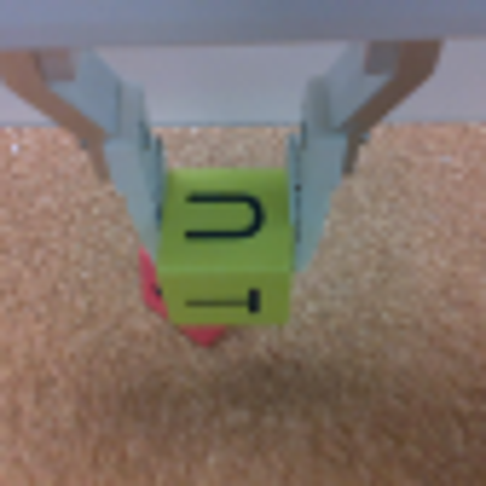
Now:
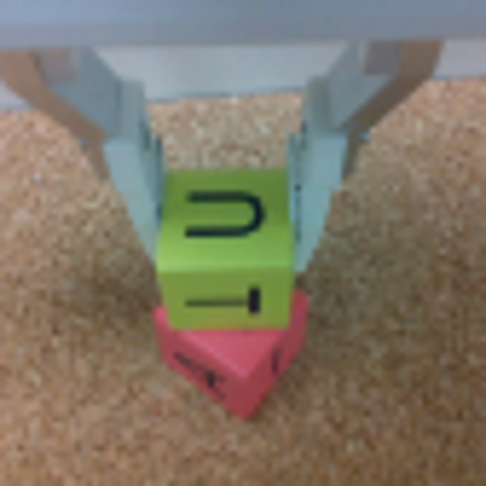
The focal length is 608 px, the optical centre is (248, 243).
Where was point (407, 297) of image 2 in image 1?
[339, 271]
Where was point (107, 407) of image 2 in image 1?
[96, 330]
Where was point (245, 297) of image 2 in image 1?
moved
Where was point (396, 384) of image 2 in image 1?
[322, 329]
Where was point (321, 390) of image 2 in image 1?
[263, 329]
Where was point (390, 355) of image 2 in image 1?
[320, 309]
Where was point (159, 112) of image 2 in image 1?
[159, 134]
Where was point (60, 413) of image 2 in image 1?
[60, 332]
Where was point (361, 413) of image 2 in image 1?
[292, 346]
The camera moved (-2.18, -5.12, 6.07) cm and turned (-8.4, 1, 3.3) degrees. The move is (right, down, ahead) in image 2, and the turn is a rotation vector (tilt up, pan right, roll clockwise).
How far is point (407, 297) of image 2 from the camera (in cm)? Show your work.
Same point in image 1: (339, 271)
Lens distortion: small
With the camera's turn undone = (339, 271) rotated by (8.4, -1, -3.3) degrees = (327, 177)
Disparity in y = 177 - 297 = -120 px
Pixels from centre = 177 - 243 = -66 px
Depth = (focal length * move down - pixels from centre * move ahead) / disparity = (608 * (-5.12) - (-66) * 6.07) / (-120) = (-3112.96 - (-400.62)) / (-120) = -2712.34 / (-120) = 22.6 cm
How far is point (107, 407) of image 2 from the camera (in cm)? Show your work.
Same point in image 1: (96, 330)
Lens distortion: small
With the camera's turn undone = (96, 330) rotated by (8.4, -1, -3.3) degrees = (89, 249)
Disparity in y = 249 - 407 = -158 px
Pixels from centre = 249 - 243 = 6 px
Depth = (focal length * move down - pixels from centre * move ahead) / disparity = (608 * (-5.12) - 6 * 6.07) / (-158) = (-3112.96 - 36.42) / (-158) = -3149.38 / (-158) = 19.9 cm
